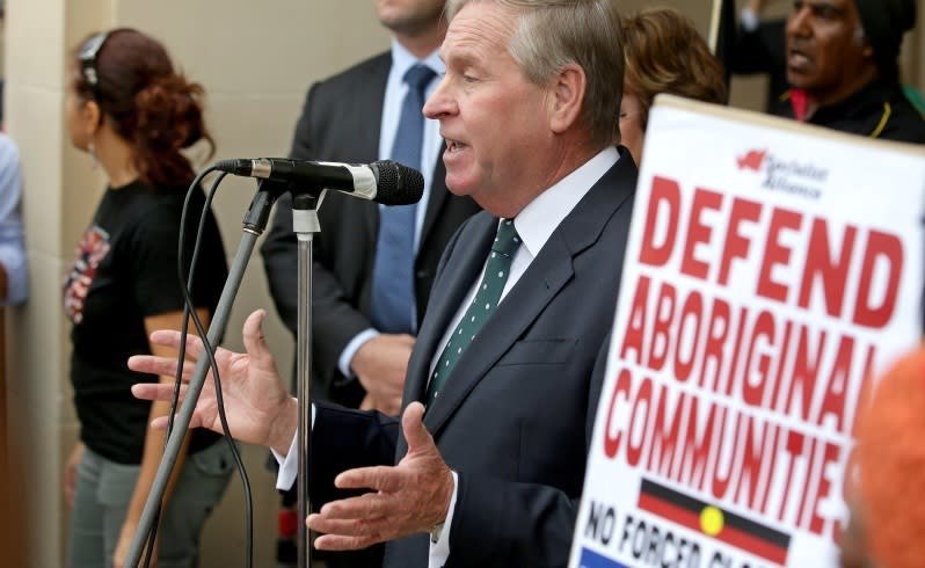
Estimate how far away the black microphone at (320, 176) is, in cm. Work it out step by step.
Opposite edges: (215, 169), (421, 175)
Physical size across the view ≈ 29.3 cm
Size in the image = sqrt((421 - 215)^2 + (175 - 169)^2) = 206 px
Focal length ≈ 2680 px
Depth = focal length * physical size / size in the image = 2680 * 29.3 / 206 = 381.2 cm
